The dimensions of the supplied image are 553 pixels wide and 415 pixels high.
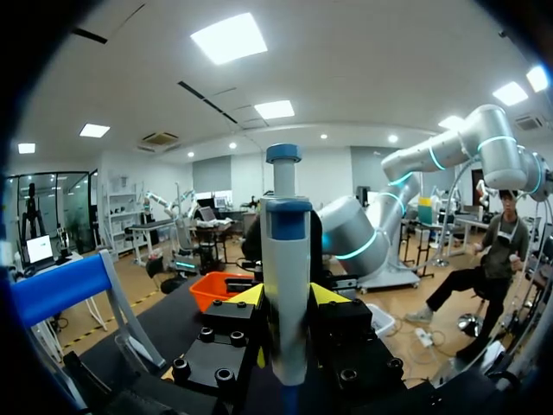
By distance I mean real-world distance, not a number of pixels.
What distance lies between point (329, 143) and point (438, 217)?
133.49 inches

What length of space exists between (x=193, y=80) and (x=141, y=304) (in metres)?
2.767

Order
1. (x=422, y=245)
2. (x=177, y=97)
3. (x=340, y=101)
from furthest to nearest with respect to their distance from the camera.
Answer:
(x=422, y=245)
(x=340, y=101)
(x=177, y=97)

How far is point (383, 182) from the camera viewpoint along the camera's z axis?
4.883 meters

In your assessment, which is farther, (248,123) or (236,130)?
(236,130)

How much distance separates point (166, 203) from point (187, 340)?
8.692 ft

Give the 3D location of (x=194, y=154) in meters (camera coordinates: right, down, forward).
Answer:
(-2.722, -1.869, 4.830)

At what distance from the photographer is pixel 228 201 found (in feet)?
18.763

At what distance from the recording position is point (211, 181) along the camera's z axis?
18.952 ft

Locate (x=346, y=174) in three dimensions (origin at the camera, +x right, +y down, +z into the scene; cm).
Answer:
(176.5, -122.4, 504.0)

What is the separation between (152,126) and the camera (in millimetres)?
2477

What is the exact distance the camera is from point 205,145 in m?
4.141

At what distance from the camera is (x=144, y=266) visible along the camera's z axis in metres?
2.576

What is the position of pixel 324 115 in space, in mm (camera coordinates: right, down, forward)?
(750, -1934, 3085)

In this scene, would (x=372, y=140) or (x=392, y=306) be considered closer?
(x=392, y=306)

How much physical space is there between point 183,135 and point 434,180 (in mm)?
7177

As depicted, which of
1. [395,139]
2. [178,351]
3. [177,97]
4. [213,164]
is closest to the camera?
[178,351]

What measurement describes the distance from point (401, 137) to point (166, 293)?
5.386 metres

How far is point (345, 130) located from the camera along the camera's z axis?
3.677 metres

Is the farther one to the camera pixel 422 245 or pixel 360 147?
pixel 360 147

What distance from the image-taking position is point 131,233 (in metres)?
2.637

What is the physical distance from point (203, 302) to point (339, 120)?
3843mm

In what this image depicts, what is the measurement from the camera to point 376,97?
7.049 ft
